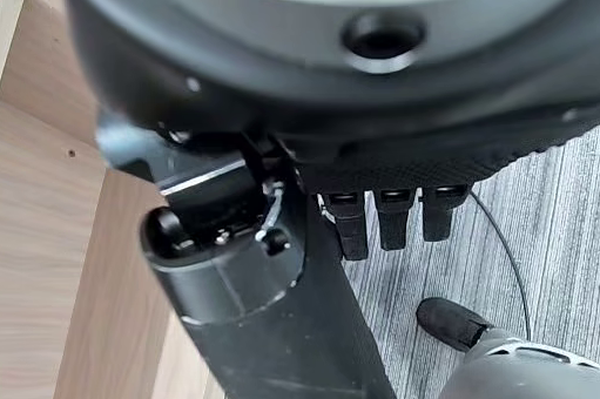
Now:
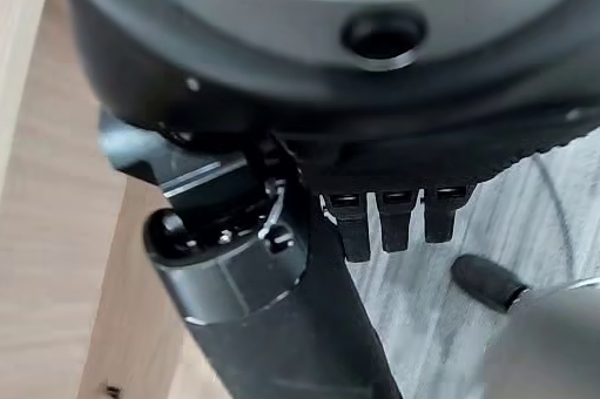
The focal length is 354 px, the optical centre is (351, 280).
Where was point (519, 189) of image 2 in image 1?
[469, 232]
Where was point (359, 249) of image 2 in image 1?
on the gripper
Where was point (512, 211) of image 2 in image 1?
[465, 254]
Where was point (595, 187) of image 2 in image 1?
[537, 225]
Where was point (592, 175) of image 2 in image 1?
[532, 215]
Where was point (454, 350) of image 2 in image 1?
[427, 394]
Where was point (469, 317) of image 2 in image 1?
[438, 360]
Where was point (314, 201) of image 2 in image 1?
on the gripper
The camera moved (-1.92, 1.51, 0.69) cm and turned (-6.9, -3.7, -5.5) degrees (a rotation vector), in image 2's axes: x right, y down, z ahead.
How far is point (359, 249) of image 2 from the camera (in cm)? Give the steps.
Same point in image 1: it moves with the camera, so can't triangulate
Depth by eye ≈ 14.2 cm
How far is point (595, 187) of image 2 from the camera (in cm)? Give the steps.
Same point in image 1: (537, 225)
Lens distortion: small
Corrected for the turn = (537, 225) rotated by (6.9, 3.7, 5.5) degrees = (579, 198)
Disparity in x = 579 - 595 = -16 px
Pixels from centre = 579 - 351 = 228 px
Depth = (focal length · move right - pixels from centre · move ahead) / disparity = (354 · (-1.92) - 228 · 0.69) / (-16) = (-679.68 - 157.32) / (-16) = -837 / (-16) = 52.3 cm
